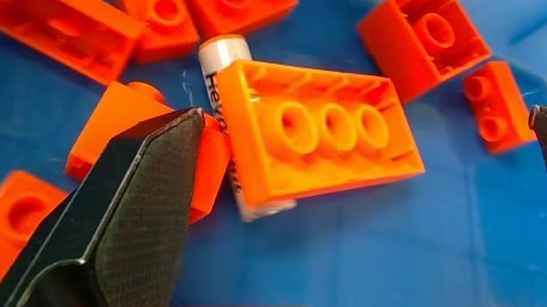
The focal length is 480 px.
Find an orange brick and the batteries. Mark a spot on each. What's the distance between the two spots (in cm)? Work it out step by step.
Orange brick: at (318, 133), depth ≈ 11.7 cm
Batteries: at (226, 53), depth ≈ 12.5 cm
Offset across the image ≈ 3.1 cm
Depth offset = 12.5 - 11.7 = 0.8 cm
Straight-line distance = √(offset across the image² + depth offset²) = √(3.1² + 0.8²) = 3.2 cm
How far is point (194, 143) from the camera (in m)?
0.091
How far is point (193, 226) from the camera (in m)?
0.112
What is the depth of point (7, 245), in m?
0.085
